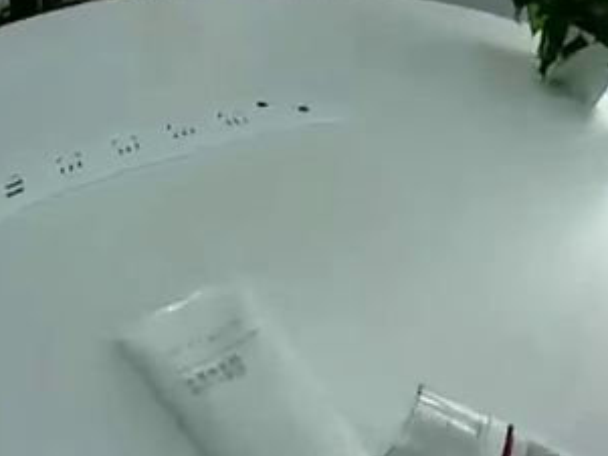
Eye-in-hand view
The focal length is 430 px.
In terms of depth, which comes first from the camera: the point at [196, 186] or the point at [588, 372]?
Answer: The point at [588, 372].
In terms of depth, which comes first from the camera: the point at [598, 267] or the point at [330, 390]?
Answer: The point at [330, 390].
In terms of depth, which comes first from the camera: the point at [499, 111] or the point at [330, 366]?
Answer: The point at [330, 366].
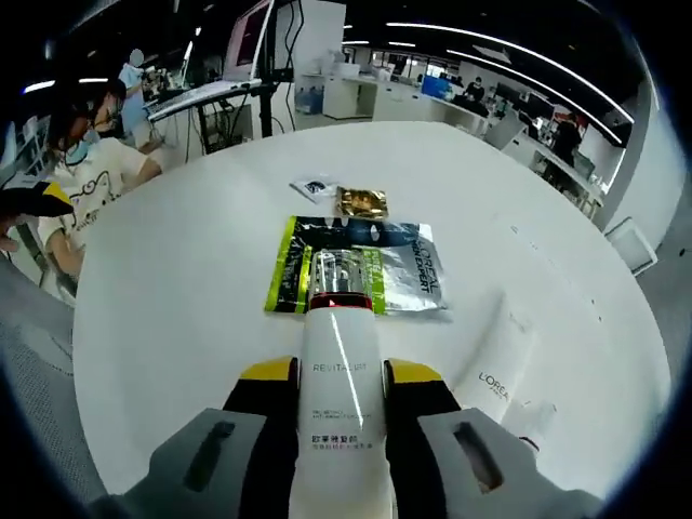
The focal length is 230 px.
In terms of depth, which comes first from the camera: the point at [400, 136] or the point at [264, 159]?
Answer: The point at [264, 159].
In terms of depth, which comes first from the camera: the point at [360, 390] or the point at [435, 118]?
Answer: The point at [360, 390].
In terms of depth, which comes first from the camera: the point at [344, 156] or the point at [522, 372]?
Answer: The point at [522, 372].
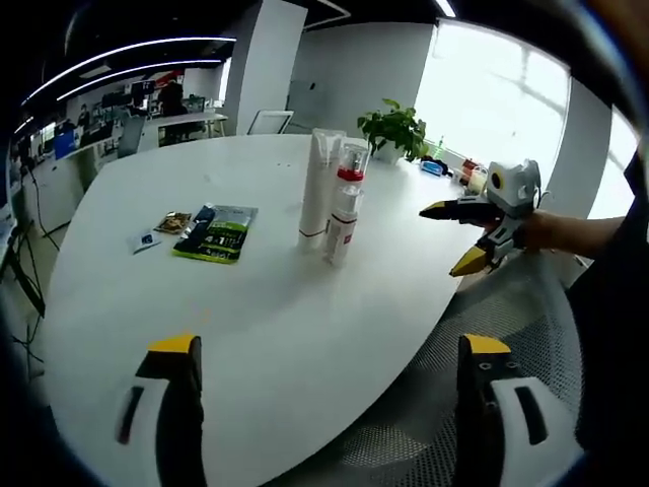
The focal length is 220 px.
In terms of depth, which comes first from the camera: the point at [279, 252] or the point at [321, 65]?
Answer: The point at [279, 252].
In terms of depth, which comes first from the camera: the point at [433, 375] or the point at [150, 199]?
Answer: The point at [433, 375].
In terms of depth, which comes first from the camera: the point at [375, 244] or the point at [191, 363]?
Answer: The point at [191, 363].
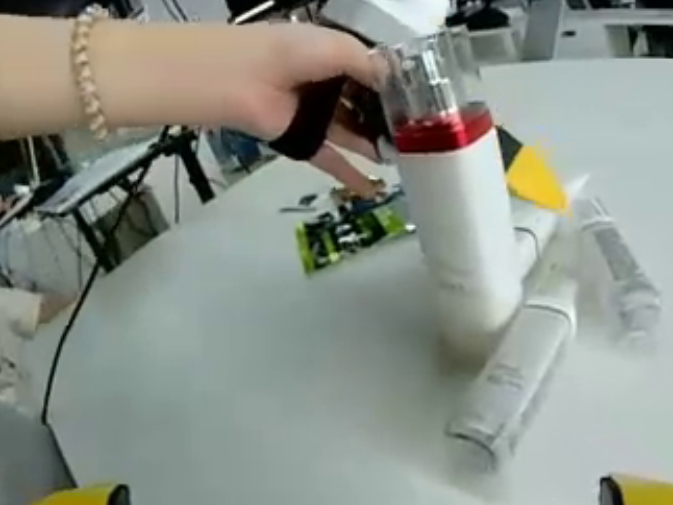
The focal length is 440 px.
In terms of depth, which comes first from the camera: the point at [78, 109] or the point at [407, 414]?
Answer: The point at [78, 109].
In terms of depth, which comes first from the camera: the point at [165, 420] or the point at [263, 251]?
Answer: The point at [165, 420].
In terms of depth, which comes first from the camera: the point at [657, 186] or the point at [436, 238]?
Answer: The point at [436, 238].
